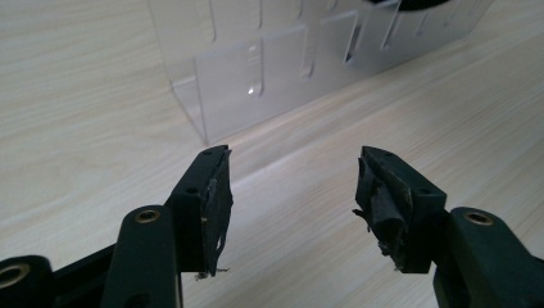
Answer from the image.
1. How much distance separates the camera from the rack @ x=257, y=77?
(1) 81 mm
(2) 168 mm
2
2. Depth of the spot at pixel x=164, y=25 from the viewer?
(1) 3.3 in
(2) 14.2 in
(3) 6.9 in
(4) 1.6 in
3
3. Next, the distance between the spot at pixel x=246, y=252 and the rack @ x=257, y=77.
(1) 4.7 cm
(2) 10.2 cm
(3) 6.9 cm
2
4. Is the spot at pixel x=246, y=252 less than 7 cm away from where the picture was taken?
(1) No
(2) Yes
1
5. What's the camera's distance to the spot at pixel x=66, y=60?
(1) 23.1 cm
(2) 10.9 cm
1
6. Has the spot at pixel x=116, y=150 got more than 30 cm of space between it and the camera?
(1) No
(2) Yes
1
